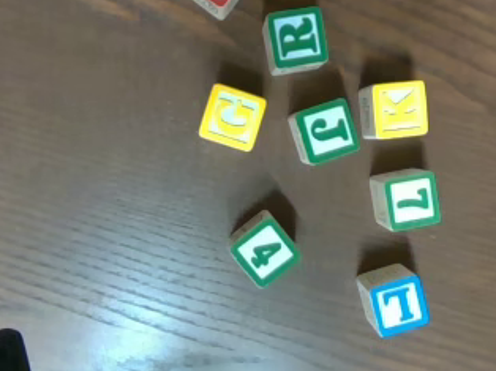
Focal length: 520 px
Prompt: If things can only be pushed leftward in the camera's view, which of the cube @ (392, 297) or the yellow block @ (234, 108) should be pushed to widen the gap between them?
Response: The yellow block.

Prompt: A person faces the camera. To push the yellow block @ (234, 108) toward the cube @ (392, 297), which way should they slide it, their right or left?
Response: Left.

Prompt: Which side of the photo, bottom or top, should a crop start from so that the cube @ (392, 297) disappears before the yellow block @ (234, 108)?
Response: Bottom.

